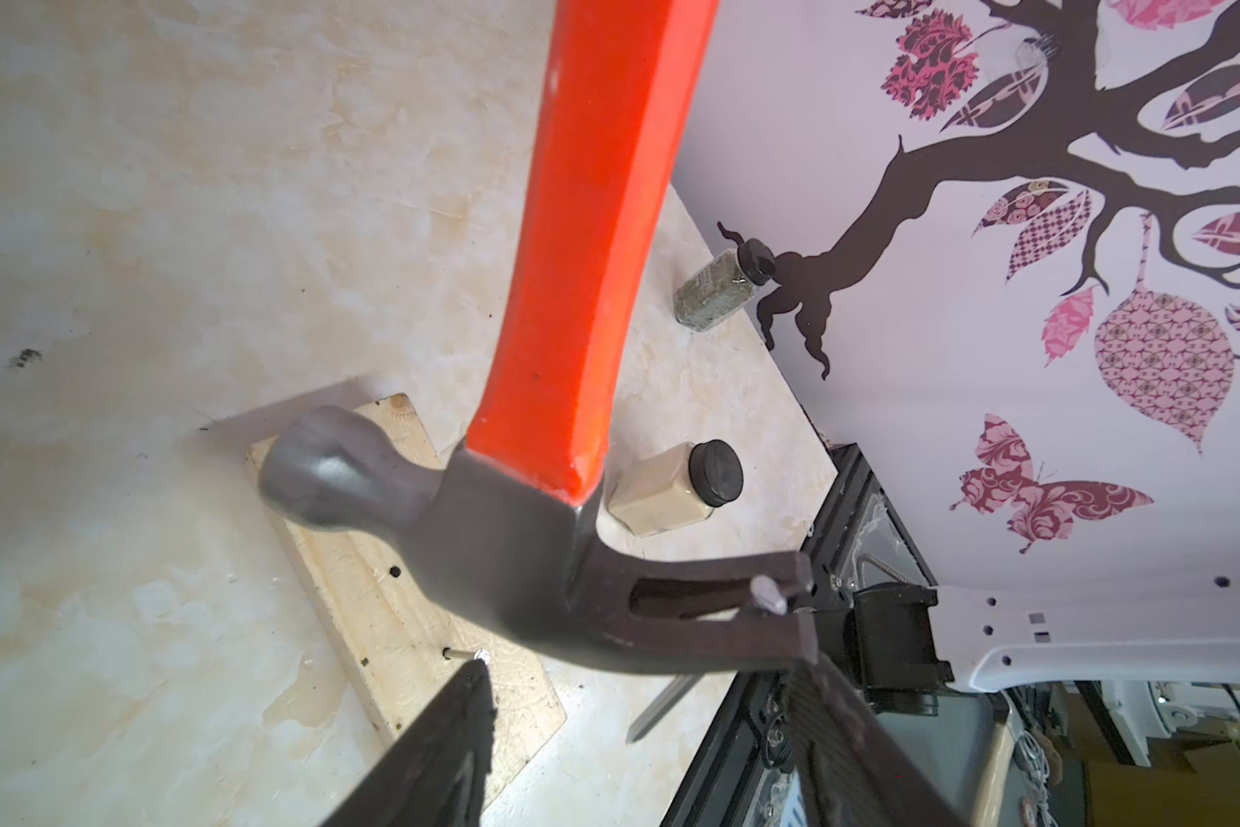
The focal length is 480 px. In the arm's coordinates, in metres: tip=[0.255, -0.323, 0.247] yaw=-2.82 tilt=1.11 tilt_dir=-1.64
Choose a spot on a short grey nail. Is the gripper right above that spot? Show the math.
Short grey nail: at (767, 597)
Going straight down, the gripper lands at: (637, 686)
Offset right in the image ~ 0.009 m
Offset up in the image ~ 0.014 m
Image right, in the arm's axes = (cos(yaw), sin(yaw)) = (cos(-2.82), sin(-2.82)) = (-0.949, -0.316)
Image up, in the arm's axes = (-sin(yaw), cos(yaw)) = (0.316, -0.949)
Move = offset right * image right + offset up * image up = 0.009 * (-0.949, -0.316) + 0.014 * (0.316, -0.949) = (-0.004, -0.016) m
Target = tip + move = (0.255, -0.323) + (-0.004, -0.016) = (0.251, -0.339) m
Distance to move = sqrt((-0.004)**2 + (-0.016)**2) = 0.016 m
Lined up (within 0.02 m)? 0.016 < 0.02, so yes
